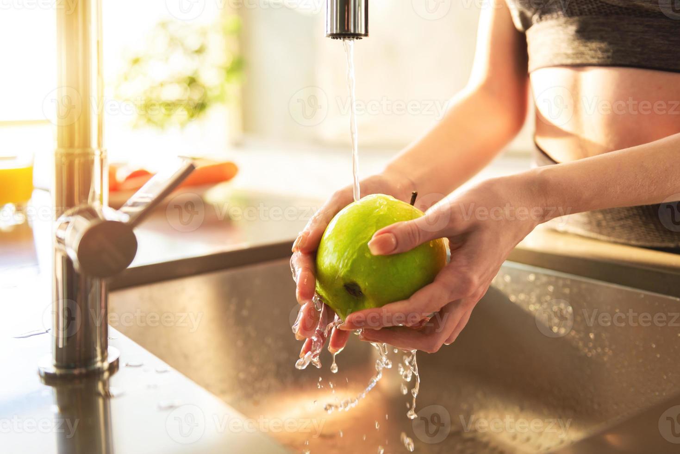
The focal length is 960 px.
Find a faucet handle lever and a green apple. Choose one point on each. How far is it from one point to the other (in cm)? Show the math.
Faucet handle lever: at (154, 192), depth ≈ 54.1 cm
Green apple: at (366, 269), depth ≈ 59.0 cm
Difference in the image plane ≈ 12.9 cm
Depth difference = 59.0 - 54.1 = 4.9 cm
Distance = √(difference in the image plane² + depth difference²) = √(12.9² + 4.9²) = 13.8 cm
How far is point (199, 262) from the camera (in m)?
0.878
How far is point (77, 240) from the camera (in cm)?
51.1
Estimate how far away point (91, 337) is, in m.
0.611
